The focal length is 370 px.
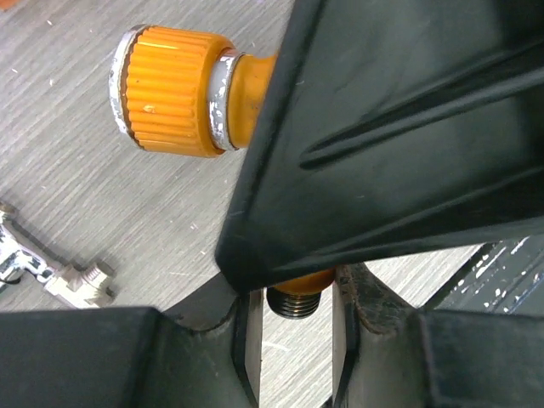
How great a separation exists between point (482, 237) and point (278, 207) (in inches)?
1.51

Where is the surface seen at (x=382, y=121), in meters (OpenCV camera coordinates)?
(0.019, -0.014, 0.062)

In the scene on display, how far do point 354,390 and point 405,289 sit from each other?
0.284 metres

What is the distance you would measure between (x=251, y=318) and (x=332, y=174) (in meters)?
0.047

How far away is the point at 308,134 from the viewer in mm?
67

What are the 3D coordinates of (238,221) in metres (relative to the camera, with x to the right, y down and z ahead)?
(-0.007, 0.004, 0.078)

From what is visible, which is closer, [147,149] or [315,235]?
[315,235]

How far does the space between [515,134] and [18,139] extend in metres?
0.322

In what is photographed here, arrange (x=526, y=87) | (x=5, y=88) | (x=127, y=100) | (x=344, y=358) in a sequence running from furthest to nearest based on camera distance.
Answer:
(x=5, y=88)
(x=127, y=100)
(x=344, y=358)
(x=526, y=87)

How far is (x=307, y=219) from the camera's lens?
7.5 centimetres

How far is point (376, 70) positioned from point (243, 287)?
0.056 m

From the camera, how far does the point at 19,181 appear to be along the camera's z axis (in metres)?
0.287

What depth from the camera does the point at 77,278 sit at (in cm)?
28.0

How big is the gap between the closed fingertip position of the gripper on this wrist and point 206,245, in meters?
0.168

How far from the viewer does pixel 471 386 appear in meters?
0.029

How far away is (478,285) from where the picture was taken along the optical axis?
332mm

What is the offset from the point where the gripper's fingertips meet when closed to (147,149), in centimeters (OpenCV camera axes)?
(-4.7, -3.5, -3.6)

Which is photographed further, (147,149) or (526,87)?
(147,149)

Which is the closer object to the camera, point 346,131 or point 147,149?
point 346,131

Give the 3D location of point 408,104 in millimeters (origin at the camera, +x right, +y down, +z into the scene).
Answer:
(23, -17, 60)

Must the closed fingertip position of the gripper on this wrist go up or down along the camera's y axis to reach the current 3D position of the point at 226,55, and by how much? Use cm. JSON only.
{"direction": "up", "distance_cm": 6.0}

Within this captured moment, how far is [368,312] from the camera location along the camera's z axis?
0.075 metres

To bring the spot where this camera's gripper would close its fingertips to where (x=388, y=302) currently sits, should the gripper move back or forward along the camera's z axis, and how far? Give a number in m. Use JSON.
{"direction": "back", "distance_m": 0.067}

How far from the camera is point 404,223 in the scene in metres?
0.071

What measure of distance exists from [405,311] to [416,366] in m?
0.039

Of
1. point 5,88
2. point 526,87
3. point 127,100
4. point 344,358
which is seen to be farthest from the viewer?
point 5,88

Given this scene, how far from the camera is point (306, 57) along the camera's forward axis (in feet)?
0.198
